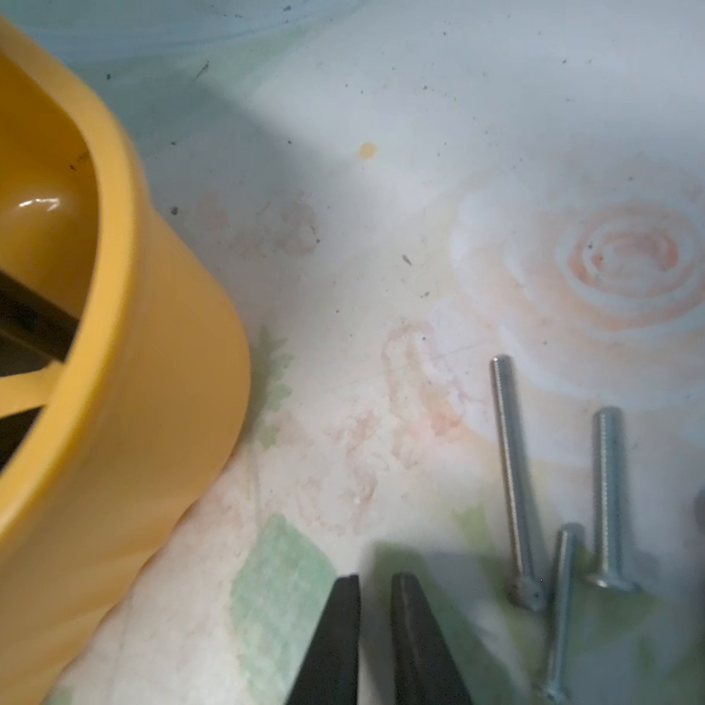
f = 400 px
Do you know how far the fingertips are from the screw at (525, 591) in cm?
Approximately 3.7 cm.

